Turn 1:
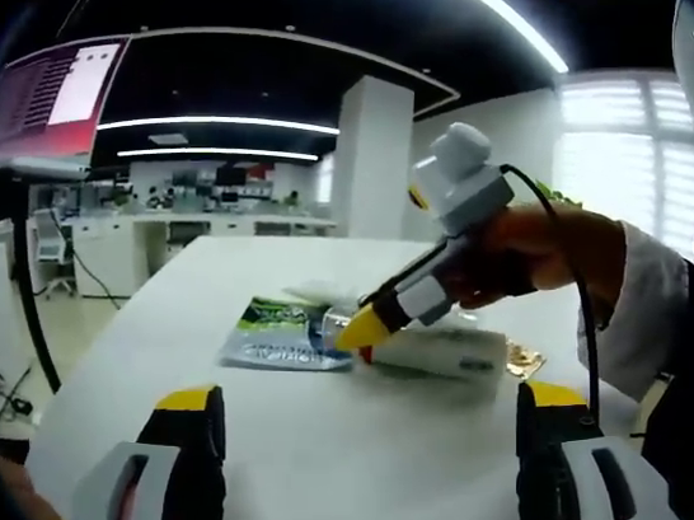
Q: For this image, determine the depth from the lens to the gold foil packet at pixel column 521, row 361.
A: around 22.2 centimeters
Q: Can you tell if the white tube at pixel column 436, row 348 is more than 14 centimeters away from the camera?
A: yep
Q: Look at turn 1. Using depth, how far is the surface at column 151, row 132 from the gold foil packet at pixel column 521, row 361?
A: around 605.3 centimeters
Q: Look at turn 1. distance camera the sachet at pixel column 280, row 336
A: around 25.9 centimeters
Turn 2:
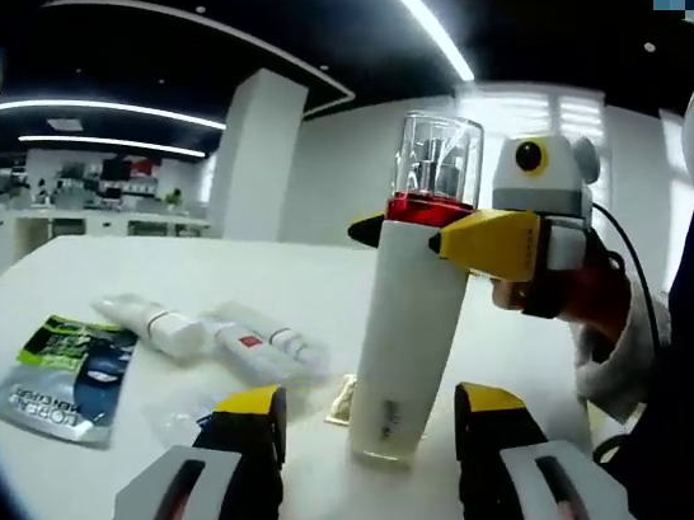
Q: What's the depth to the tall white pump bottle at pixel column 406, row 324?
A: around 10.1 centimeters
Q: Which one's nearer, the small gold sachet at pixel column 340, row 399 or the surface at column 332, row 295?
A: the small gold sachet at pixel column 340, row 399
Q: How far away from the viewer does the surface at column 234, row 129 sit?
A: around 259.0 centimeters
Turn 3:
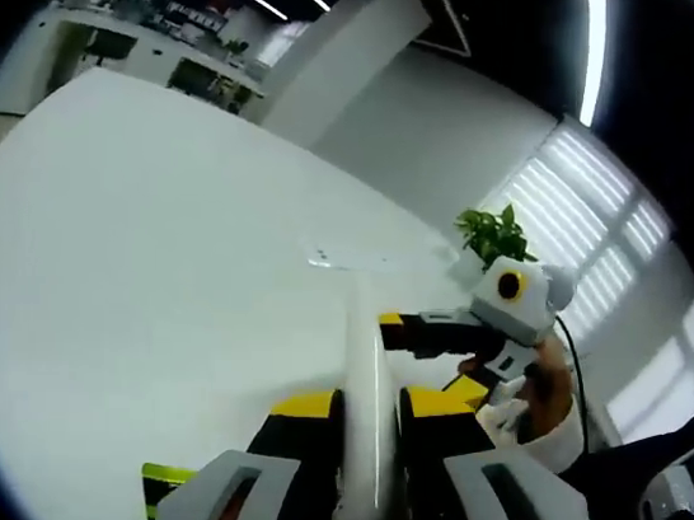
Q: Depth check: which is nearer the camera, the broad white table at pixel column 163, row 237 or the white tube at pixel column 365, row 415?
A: the white tube
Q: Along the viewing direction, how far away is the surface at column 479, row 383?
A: around 14.8 centimeters
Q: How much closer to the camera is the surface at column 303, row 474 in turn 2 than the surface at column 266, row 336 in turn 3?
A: 10.8 centimeters
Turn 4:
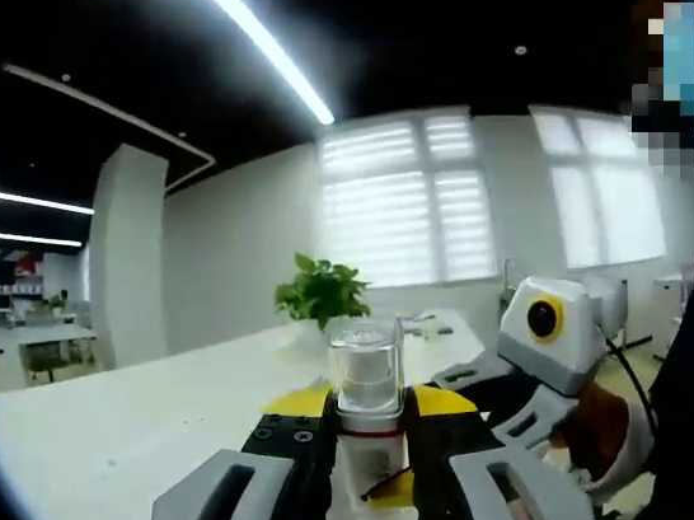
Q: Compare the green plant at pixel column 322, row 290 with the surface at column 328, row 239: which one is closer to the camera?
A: the green plant at pixel column 322, row 290
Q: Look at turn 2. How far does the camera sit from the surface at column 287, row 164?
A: around 290.1 centimeters
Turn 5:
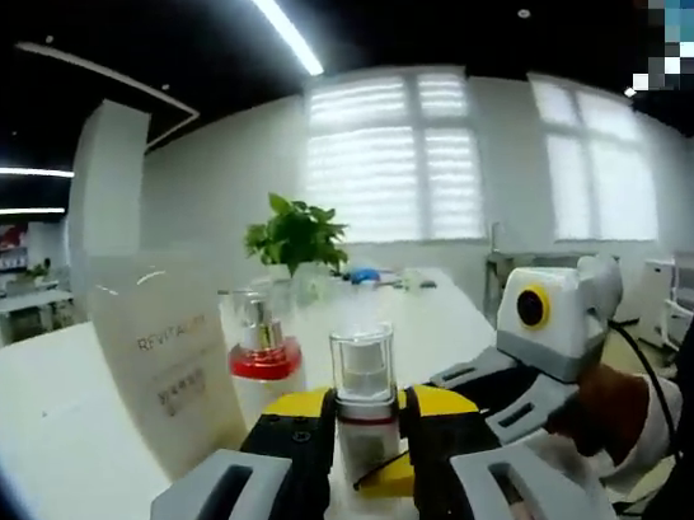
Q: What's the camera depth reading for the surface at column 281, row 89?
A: around 244.4 centimeters
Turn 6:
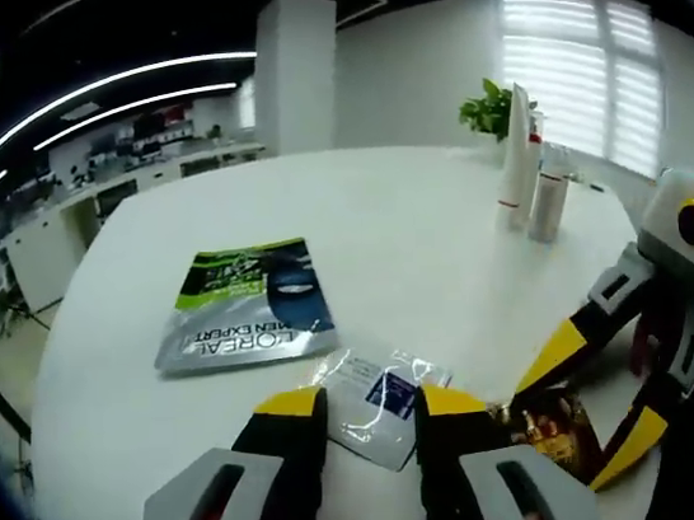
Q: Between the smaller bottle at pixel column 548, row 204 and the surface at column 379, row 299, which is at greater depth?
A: the smaller bottle at pixel column 548, row 204
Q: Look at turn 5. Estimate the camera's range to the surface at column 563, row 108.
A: around 177.2 centimeters
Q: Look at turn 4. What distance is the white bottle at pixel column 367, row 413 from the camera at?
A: around 9.7 centimeters
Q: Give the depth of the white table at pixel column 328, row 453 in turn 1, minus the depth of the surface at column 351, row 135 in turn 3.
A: -314.3 centimeters
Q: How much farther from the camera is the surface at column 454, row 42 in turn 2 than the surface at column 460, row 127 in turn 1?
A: 135.4 centimeters
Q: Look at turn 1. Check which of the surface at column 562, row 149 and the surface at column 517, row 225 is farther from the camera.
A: the surface at column 562, row 149
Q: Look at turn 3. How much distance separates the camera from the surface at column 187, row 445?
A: around 10.3 centimeters
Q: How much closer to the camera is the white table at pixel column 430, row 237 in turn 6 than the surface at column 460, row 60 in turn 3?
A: 215.5 centimeters
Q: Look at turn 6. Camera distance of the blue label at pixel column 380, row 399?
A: around 11.6 centimeters
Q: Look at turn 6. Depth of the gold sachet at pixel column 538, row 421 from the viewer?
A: around 8.9 centimeters
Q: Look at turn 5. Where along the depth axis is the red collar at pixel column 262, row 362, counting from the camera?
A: around 12.6 centimeters
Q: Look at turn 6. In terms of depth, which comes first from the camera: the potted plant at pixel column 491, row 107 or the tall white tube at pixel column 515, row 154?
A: the tall white tube
